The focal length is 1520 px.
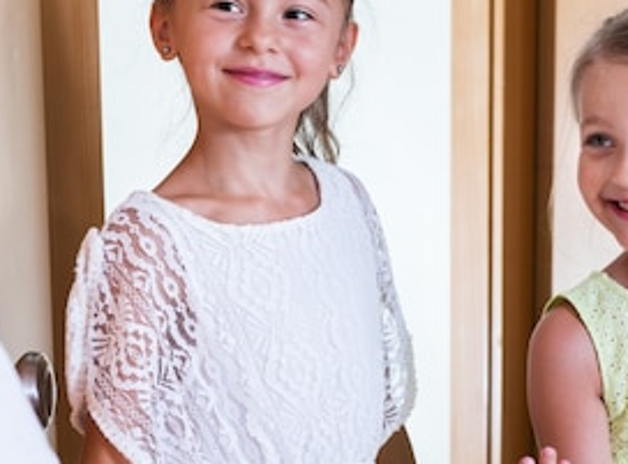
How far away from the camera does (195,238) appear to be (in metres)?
1.14

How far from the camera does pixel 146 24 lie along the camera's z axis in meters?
1.29

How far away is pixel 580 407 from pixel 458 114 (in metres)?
0.24

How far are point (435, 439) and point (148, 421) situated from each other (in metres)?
0.23

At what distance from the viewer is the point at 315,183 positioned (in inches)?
48.4

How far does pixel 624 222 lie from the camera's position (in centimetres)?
108

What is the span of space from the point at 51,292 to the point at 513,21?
1.53 ft

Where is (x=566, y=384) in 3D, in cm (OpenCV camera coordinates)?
(18, 11, 108)

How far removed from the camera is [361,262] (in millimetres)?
1212

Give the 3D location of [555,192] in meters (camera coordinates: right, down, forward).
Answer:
(0.17, -0.03, 1.10)

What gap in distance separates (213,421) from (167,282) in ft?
0.36

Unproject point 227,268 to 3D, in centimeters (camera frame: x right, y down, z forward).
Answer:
(-7, 3, 115)

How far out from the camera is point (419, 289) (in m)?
1.20

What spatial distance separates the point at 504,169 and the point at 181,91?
0.99 ft

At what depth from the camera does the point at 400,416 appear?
1.20 m

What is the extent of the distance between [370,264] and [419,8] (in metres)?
0.20

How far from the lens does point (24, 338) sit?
1.27 m

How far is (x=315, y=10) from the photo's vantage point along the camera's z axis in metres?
1.19
